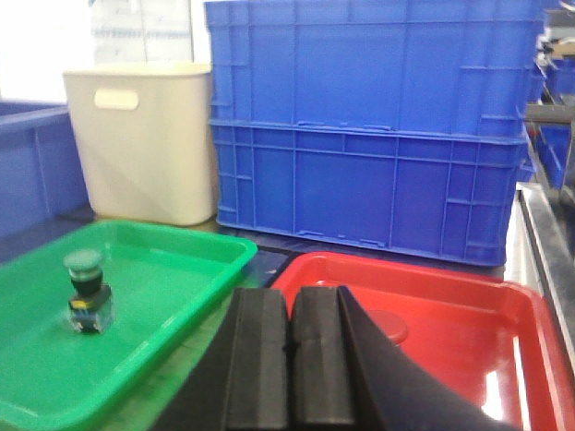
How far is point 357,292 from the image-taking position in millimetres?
528

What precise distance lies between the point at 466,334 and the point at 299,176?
0.298 meters

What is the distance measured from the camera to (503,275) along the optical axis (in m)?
0.554

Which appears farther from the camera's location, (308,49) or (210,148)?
(210,148)

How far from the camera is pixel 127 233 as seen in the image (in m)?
0.651

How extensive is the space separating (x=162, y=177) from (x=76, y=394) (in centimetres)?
37.1

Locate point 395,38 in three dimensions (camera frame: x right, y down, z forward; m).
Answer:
(0.128, -0.210, 0.533)

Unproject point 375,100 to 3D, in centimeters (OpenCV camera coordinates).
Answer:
(11.0, -14.5, 56.6)

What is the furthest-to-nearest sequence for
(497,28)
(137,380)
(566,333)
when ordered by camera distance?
1. (497,28)
2. (566,333)
3. (137,380)

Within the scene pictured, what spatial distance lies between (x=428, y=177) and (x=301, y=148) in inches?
6.77

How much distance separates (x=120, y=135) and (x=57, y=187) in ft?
0.556

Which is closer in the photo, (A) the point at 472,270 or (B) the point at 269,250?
(A) the point at 472,270

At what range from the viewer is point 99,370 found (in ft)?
1.339

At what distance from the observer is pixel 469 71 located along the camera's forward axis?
1.693ft

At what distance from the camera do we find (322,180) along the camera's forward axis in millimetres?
626

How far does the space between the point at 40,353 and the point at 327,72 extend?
0.445 meters

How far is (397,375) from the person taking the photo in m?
0.078

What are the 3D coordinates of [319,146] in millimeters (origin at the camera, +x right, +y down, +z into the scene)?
(44, -93, 609)

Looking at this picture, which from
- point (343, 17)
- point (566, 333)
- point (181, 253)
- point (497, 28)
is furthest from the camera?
point (181, 253)

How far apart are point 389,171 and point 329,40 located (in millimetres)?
182

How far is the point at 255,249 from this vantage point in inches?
22.52

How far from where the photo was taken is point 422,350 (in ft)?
1.415

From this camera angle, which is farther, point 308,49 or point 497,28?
point 308,49
